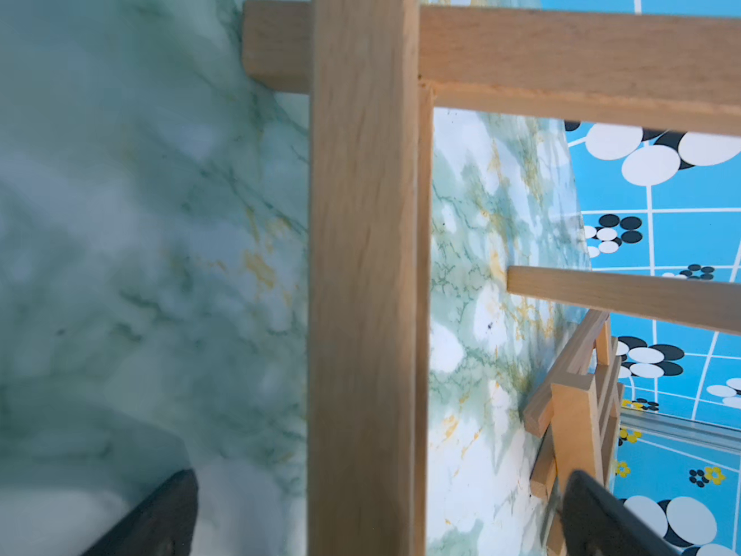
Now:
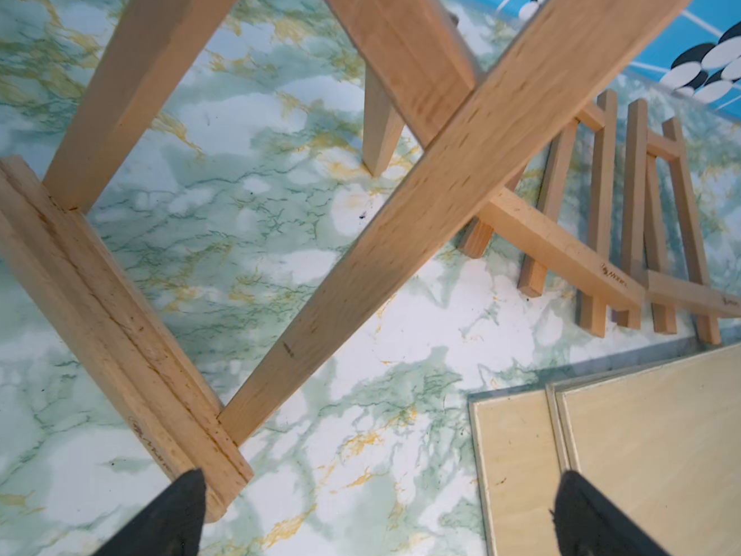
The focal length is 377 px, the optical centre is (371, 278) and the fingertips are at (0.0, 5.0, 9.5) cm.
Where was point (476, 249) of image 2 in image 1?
[540, 427]
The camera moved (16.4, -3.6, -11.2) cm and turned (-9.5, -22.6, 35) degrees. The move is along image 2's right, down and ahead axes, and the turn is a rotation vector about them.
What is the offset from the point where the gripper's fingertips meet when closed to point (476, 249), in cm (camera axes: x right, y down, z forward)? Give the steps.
Match in image 1: (540, 427)
Lens distortion: small
With the camera's turn undone = (540, 427) rotated by (9.5, 22.6, -35) degrees = (816, 186)
Parallax in x = 816 − 476 = 340 px
Pixels from centre = 816 − 371 = 445 px
Depth = (focal length × move right − pixels from centre × move ahead) / parallax = (377 × 16.4 − 445 × (-11.2)) / 340 = (6182.8 − (-4984)) / 340 = 11166.8 / 340 = 32.8 cm
Right of the camera = (x − centre x) × depth / focal length = (476 − 371) × 32.8 / 377 = 9.1 cm
Down from the camera = (y − centre y) × depth / focal length = (249 − 278) × 32.8 / 377 = -2.5 cm
From the fingertips = (right, down, depth) − fingertips = (9.1, -2.5, 32.8) − (0.0, 5.0, 9.5) = (9.1, -7.5, 23.3) cm
Between the fingers? no
